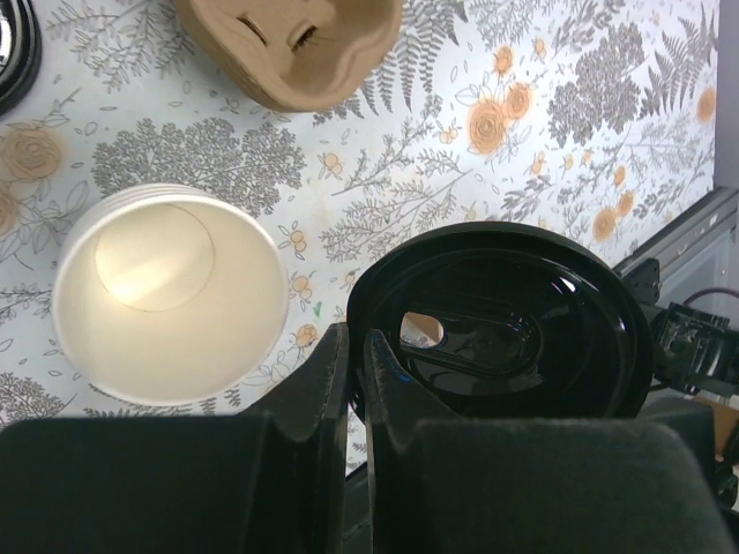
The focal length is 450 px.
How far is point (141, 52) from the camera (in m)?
0.256
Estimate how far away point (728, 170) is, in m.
0.619
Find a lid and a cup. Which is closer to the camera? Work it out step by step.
Lid: at (547, 339), depth ≈ 13.4 cm
Cup: at (170, 294), depth ≈ 25.9 cm
Compare the depths: 13.4 < 25.9
Closer: lid
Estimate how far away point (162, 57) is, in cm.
26.2
